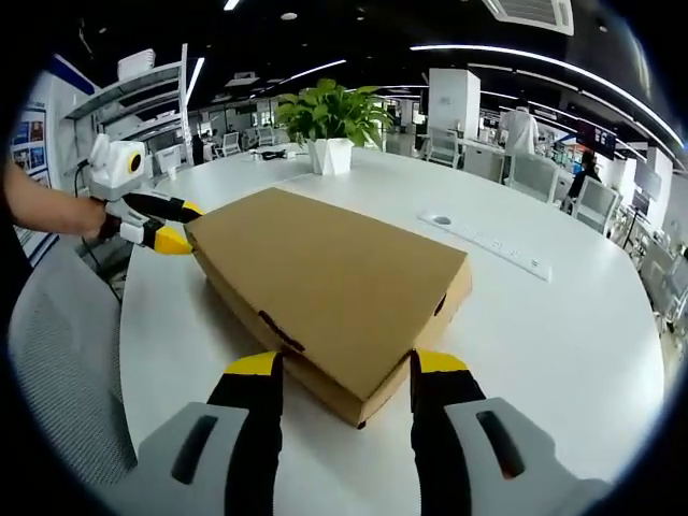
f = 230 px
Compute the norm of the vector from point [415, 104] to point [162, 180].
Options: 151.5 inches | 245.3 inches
245.3 inches
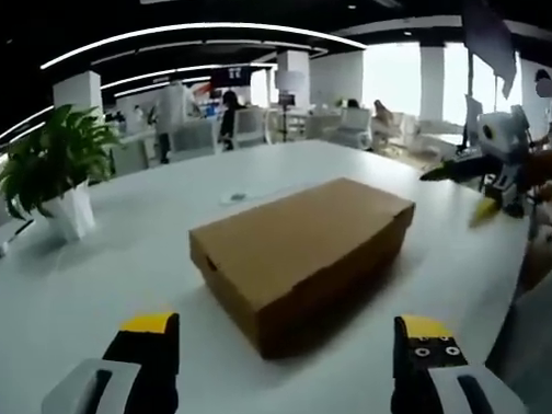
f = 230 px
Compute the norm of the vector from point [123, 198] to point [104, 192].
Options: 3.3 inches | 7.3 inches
7.3 inches
